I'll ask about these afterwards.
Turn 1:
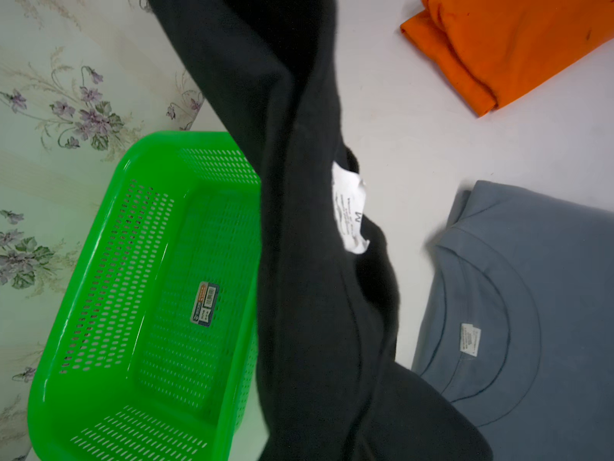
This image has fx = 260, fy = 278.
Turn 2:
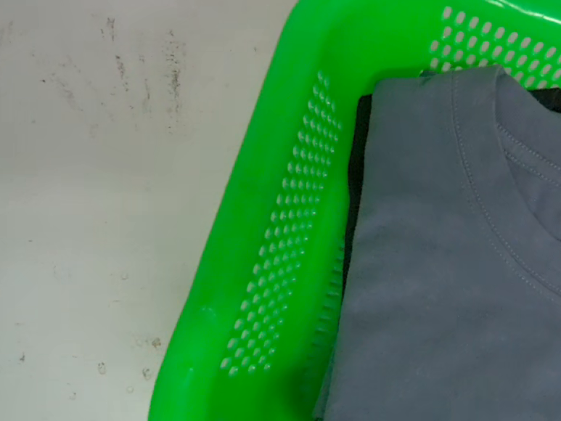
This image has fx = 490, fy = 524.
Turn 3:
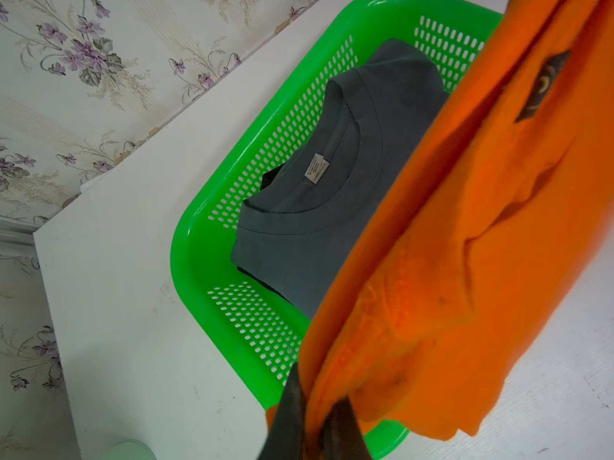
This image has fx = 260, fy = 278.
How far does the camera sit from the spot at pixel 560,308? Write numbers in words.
Twenty-four centimetres.

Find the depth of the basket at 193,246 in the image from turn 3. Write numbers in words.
Twenty-seven centimetres.

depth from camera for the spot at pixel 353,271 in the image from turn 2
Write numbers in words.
Twenty-five centimetres.

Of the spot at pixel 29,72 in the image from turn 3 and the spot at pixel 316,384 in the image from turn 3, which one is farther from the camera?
The spot at pixel 29,72 in the image from turn 3.

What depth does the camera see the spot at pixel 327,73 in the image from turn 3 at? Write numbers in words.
Twenty-eight centimetres.

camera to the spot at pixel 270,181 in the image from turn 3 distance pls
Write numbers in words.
Twenty-nine centimetres.

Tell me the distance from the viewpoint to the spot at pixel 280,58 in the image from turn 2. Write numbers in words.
Twenty-one centimetres.

